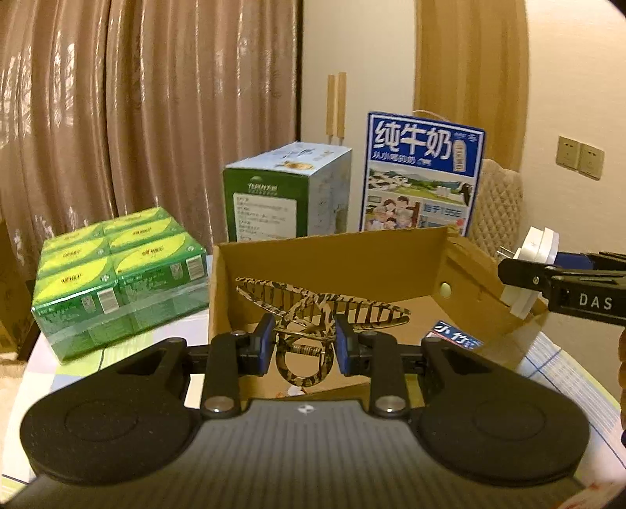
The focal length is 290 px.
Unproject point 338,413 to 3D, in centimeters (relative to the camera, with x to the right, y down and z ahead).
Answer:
(0.7, 3.7, 5.8)

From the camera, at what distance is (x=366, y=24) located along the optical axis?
627 millimetres

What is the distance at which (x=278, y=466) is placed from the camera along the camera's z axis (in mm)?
42

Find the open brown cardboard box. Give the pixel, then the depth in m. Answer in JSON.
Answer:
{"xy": [333, 259], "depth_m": 0.369}

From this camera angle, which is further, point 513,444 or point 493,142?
point 493,142

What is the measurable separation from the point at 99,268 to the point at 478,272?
0.511m

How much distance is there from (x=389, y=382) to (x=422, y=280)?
398 mm

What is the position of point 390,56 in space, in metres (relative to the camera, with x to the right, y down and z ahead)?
(0.207, -0.470, 0.577)

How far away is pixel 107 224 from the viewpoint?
447 millimetres

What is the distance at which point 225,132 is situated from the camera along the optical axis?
117.8 centimetres

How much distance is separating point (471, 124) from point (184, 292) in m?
0.742

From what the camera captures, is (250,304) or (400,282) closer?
(250,304)

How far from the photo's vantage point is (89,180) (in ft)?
3.453

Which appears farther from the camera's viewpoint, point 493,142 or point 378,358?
point 493,142

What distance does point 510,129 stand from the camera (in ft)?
2.188

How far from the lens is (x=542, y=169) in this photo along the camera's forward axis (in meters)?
0.668

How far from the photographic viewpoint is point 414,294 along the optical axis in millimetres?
445

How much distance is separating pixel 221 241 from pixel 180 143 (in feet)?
1.690
